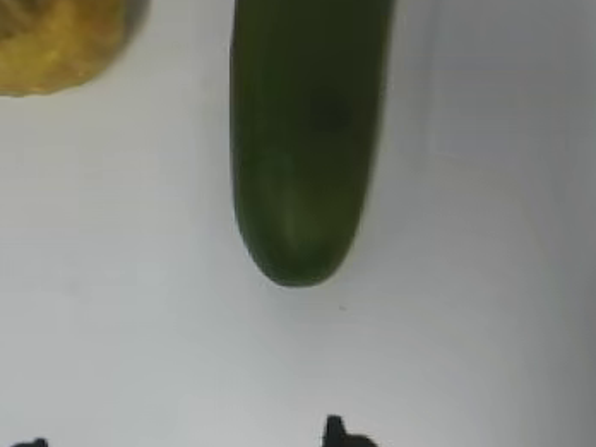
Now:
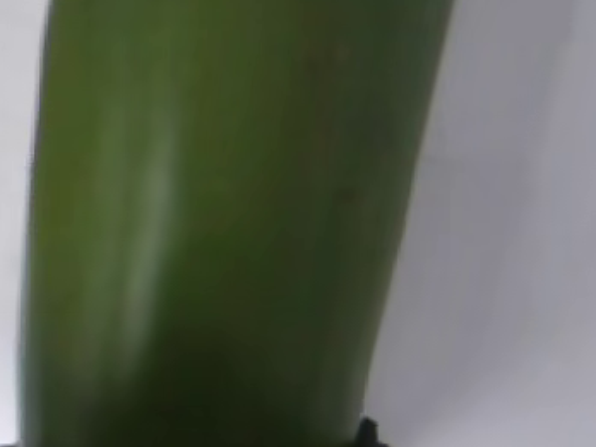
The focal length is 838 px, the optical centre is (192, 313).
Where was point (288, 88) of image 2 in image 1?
out of view
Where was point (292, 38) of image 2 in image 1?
out of view
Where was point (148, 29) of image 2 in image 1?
out of view
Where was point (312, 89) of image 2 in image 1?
out of view
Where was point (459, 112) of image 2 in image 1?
out of view
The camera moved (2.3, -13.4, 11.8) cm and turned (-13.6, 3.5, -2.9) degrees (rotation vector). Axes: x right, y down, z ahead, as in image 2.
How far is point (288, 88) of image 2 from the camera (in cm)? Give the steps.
Match in image 1: out of view, so can't triangulate
Depth ~ 8.6 cm
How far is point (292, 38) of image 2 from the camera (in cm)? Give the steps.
Match in image 1: out of view, so can't triangulate
Depth ~ 8.4 cm
